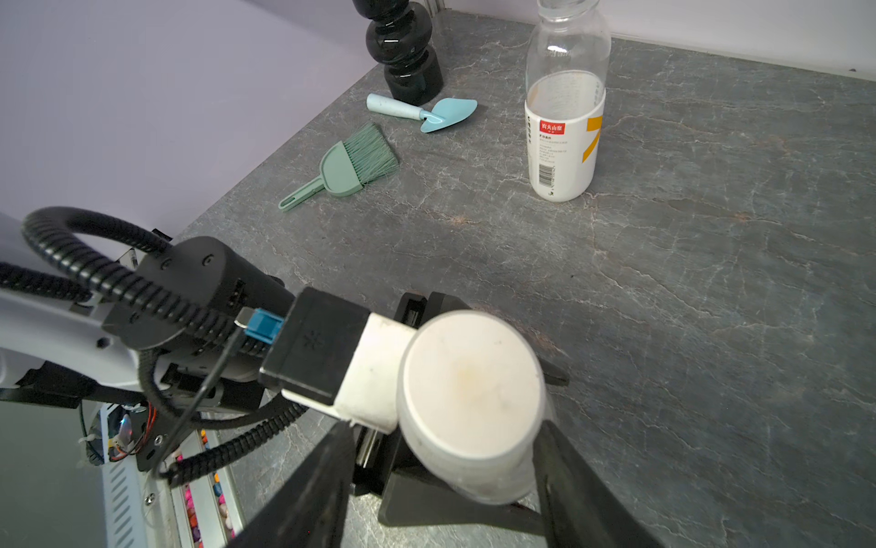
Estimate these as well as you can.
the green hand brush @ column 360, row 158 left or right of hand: Left
